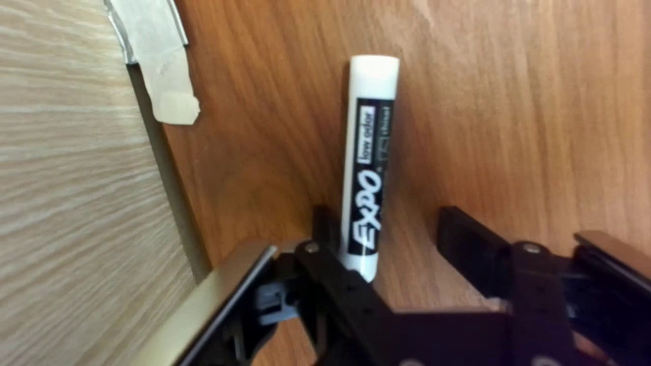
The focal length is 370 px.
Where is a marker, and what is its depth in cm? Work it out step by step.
Position in the image: (368, 168)
Endpoints: (344, 167), (386, 169)
Size in the image = sqrt((386 - 344)^2 + (169 - 167)^2) = 42 px
True size ≈ 1.7 cm
Depth = focal length * true size / size in the image = 370 * 1.7 / 42 = 15.0 cm
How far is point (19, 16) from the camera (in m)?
0.121
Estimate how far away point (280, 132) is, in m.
0.168
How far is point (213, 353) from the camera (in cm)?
8.1
